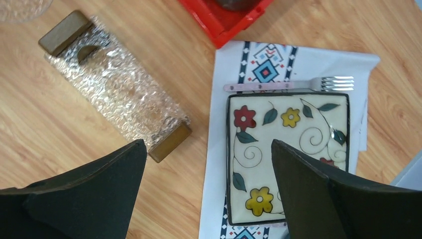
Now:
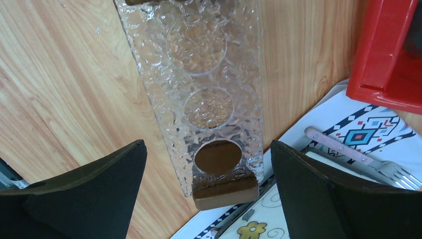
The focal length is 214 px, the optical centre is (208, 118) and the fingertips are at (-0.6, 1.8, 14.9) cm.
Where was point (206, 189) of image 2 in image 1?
[159, 145]
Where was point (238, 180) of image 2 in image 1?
[176, 132]
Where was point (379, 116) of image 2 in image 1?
[259, 50]
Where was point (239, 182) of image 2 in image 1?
[178, 132]
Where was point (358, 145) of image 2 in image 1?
[273, 79]
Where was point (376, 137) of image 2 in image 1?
[277, 65]
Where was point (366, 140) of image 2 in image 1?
[274, 71]
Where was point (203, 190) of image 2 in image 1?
[159, 147]
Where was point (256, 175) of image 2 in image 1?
[186, 121]
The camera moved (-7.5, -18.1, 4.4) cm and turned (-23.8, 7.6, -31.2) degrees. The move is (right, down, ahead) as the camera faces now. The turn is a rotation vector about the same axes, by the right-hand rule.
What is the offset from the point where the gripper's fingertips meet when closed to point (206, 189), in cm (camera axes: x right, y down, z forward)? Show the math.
Same point in image 1: (159, 145)
Lens distortion: small
With the camera's turn undone = (159, 145) rotated by (23.8, -7.6, 31.2) degrees = (143, 16)
Shift in y = 16 - 189 = -173 px
Pixels from centre = 16 - 118 = -102 px
Depth = (focal length * move down - pixels from centre * move ahead) / shift = (214 * (-18.1) - (-102) * 4.4) / (-173) = (-3873.4 - (-448.8)) / (-173) = -3424.6 / (-173) = 19.8 cm
Right of the camera = (x - centre x) * depth / focal length = (206 - 208) * 19.8 / 214 = -0.2 cm
Down from the camera = (y - centre y) * depth / focal length = (189 - 118) * 19.8 / 214 = 6.6 cm
From the fingertips = (right, down, depth) - fingertips = (-0.2, 6.6, 19.8) - (-0.6, 1.8, 14.9) = (0.4, 4.8, 4.9) cm
Would closing now pinch that exact spot? no
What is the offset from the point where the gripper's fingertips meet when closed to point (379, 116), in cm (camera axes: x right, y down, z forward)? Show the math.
Same point in image 1: (259, 50)
Lens distortion: small
With the camera's turn undone = (259, 50) rotated by (23.8, -7.6, 31.2) degrees = (297, -20)
Shift in y = -20 - 116 = -136 px
Pixels from centre = -20 - 118 = -138 px
Depth = (focal length * move down - pixels from centre * move ahead) / shift = (214 * (-18.1) - (-138) * 4.4) / (-136) = (-3873.4 - (-607.2)) / (-136) = -3266.2 / (-136) = 24.0 cm
Right of the camera ~ 19.4 cm
Down from the camera ~ -0.2 cm
From the fingertips = (right, down, depth) - fingertips = (19.4, -0.2, 24.0) - (-0.6, 1.8, 14.9) = (20.0, -2.0, 9.1) cm
Would closing now pinch that exact spot? no
